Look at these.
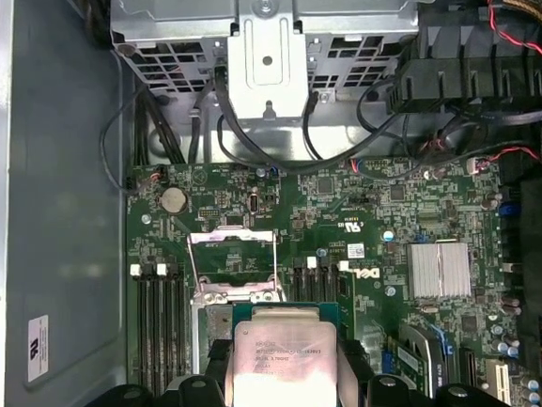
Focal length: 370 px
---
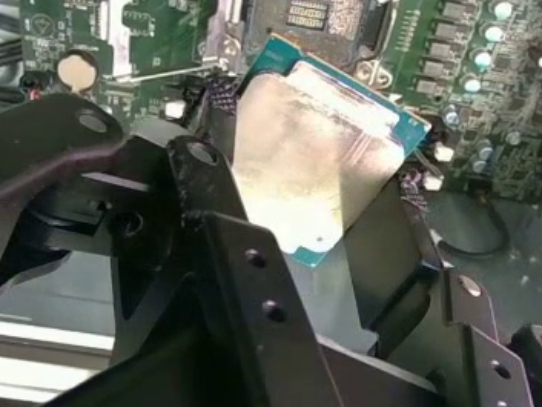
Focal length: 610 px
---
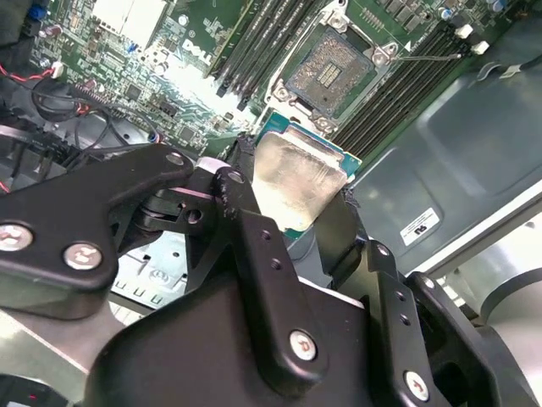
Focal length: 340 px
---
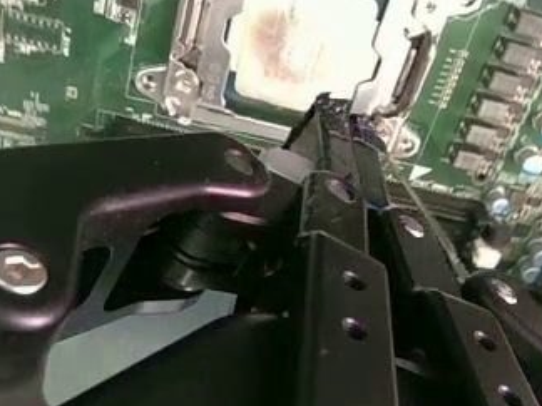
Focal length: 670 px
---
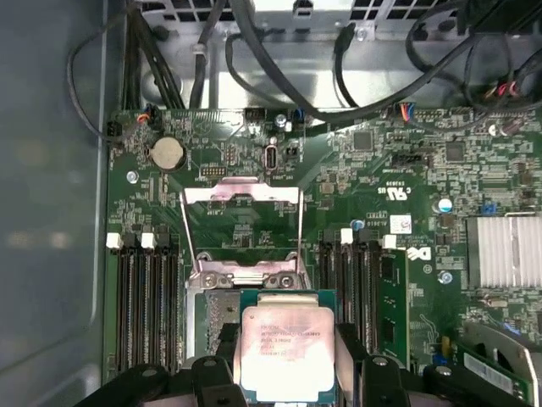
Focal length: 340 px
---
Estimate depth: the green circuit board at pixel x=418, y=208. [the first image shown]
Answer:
around 30.2 centimeters
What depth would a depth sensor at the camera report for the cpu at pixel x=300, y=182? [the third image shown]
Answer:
around 14.5 centimeters
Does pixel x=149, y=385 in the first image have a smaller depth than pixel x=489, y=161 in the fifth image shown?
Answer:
no
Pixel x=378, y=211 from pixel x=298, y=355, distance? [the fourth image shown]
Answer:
around 5.6 centimeters
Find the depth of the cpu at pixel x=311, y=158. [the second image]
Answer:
around 14.1 centimeters
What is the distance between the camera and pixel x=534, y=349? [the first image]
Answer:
around 27.7 centimeters
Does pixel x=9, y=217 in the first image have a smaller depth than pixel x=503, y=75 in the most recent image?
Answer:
yes
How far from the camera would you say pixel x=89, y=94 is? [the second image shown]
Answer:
around 33.1 centimeters
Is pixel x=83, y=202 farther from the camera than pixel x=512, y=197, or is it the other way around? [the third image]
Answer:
pixel x=512, y=197
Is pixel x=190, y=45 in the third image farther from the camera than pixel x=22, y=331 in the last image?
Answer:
yes
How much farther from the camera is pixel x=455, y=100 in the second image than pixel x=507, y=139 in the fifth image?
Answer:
11.8 centimeters
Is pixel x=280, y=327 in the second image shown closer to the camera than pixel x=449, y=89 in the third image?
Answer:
yes
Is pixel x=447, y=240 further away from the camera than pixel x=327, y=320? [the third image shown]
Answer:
yes
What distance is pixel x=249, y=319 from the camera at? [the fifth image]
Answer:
around 15.6 centimeters
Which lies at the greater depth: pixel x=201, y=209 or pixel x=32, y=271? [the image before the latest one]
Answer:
pixel x=201, y=209
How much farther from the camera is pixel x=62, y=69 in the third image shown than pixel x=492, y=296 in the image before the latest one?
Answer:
17.5 centimeters
